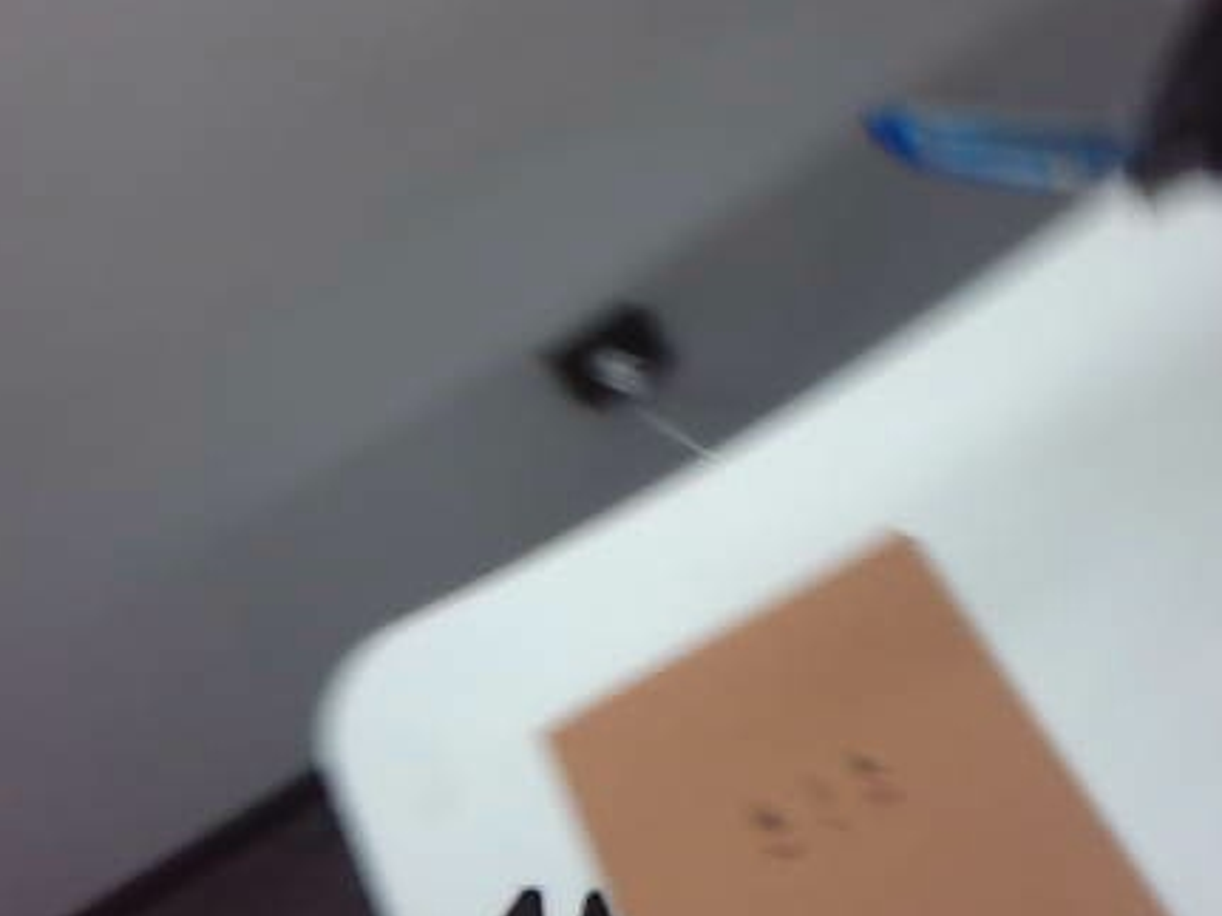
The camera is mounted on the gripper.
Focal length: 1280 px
Question: 40 millimeters of clearance, enough for the small dark wall socket? Return a boolean.
Answer: false

